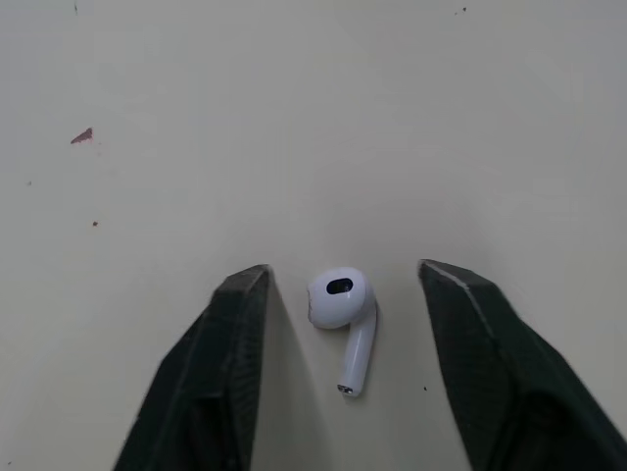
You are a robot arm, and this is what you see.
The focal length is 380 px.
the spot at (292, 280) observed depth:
11 cm
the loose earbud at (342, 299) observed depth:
11 cm
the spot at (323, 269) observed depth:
11 cm
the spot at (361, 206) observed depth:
12 cm
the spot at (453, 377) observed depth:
8 cm
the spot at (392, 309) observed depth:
11 cm
